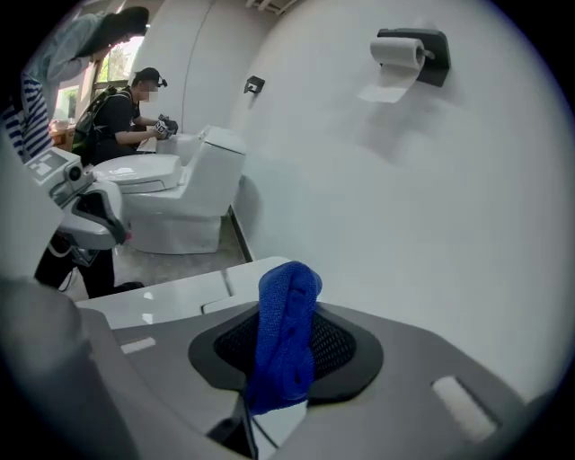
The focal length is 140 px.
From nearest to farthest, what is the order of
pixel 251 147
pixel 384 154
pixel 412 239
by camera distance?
pixel 412 239 < pixel 384 154 < pixel 251 147

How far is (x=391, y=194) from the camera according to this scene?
241 millimetres

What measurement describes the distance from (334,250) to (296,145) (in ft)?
1.347

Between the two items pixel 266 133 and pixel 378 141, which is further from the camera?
pixel 266 133

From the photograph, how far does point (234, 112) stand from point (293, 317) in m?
1.928

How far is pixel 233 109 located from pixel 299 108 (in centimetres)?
153.6

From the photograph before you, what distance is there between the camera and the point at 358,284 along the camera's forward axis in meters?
0.301

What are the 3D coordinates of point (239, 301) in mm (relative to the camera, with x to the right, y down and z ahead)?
(-71, 103, 178)

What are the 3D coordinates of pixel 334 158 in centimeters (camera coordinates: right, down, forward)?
(13.3, -20.5, 34.7)

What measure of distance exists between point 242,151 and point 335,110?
1.179 ft

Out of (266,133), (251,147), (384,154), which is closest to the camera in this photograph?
(384,154)

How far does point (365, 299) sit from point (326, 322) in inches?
11.55

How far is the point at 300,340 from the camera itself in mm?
75

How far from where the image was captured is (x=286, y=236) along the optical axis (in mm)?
531

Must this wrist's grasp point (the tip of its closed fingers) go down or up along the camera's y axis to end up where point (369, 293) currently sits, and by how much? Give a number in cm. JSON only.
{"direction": "down", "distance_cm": 9.5}

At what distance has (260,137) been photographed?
705 mm

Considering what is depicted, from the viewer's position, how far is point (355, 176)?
304 millimetres

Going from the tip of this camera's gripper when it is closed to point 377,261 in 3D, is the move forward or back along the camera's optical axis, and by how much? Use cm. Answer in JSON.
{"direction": "forward", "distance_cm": 15.9}

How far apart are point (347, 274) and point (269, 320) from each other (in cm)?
30.8

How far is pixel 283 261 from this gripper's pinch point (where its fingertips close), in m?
0.161

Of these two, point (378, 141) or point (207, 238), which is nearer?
point (378, 141)

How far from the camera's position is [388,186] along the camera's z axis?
9.61 inches

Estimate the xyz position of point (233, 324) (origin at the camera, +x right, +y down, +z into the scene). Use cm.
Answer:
(-2.9, 5.0, 6.1)

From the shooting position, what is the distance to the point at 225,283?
7.51 inches

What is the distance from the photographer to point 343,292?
0.332 m

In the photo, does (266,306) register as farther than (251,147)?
No

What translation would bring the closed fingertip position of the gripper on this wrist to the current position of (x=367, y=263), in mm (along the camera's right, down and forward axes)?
(191, 24, 179)
